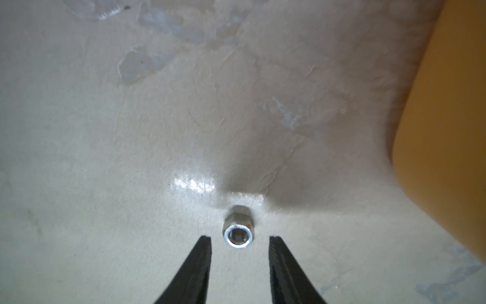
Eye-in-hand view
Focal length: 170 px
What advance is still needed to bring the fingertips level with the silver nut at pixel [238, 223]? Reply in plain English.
It's 1.7 centimetres.
